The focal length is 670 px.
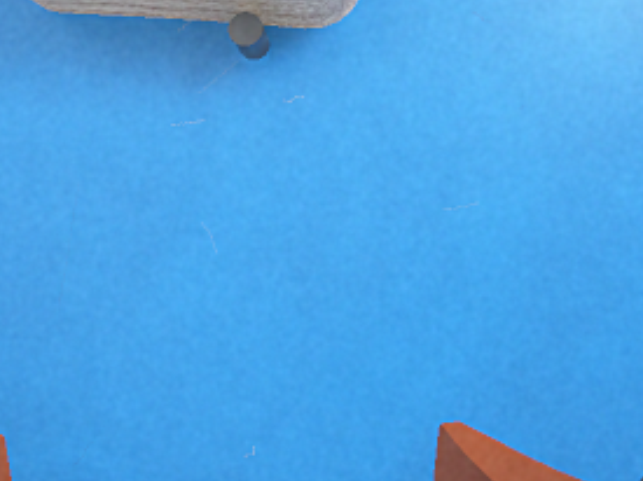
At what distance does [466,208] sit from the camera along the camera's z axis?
30.6cm

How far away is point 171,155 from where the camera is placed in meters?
0.306

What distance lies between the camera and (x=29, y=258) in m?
0.311

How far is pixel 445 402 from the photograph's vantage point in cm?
31.2

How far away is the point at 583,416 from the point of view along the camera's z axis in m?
0.312

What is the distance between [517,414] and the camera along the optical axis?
0.312 metres
